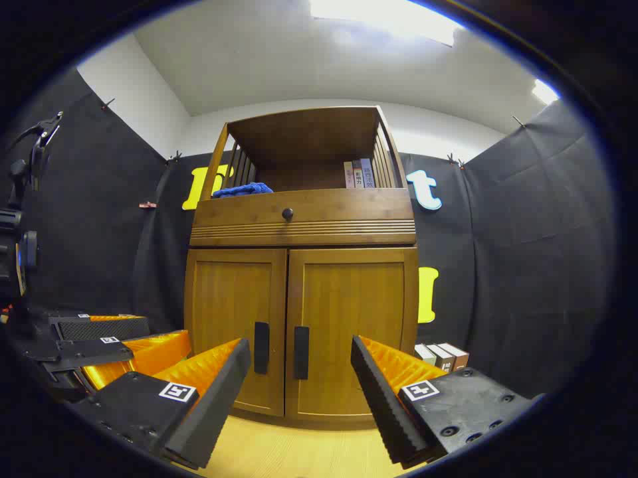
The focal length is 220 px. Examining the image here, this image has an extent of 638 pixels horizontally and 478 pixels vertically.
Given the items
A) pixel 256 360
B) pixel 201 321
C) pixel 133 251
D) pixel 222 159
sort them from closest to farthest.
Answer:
pixel 256 360, pixel 201 321, pixel 133 251, pixel 222 159

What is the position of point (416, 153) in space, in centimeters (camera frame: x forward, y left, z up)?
(132.7, -71.8, 69.8)

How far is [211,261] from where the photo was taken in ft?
1.546

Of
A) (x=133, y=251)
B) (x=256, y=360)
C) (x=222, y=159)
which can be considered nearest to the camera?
(x=256, y=360)

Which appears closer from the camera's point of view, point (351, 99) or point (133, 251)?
point (133, 251)

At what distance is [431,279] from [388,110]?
6.257 ft

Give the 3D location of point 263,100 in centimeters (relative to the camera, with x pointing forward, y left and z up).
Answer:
(183.2, 56.1, 174.0)

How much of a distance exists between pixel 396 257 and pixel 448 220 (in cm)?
90.0

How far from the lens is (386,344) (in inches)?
15.22

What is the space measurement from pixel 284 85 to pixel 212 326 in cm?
237.8

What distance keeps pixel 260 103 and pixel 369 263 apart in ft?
7.646

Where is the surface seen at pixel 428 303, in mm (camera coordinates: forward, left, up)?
(992, -598, -385)

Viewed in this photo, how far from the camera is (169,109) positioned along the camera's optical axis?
4.463 ft

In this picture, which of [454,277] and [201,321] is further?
[454,277]

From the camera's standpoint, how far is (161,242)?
0.903 meters

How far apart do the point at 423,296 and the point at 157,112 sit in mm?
2635

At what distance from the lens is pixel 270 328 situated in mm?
419

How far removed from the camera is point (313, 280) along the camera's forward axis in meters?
0.438

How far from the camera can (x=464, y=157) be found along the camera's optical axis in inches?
48.36

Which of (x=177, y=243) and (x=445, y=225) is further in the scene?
(x=445, y=225)

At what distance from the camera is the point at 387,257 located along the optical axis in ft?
1.420

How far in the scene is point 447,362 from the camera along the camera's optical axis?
0.418 m

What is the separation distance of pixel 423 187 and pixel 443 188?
16.9 centimetres
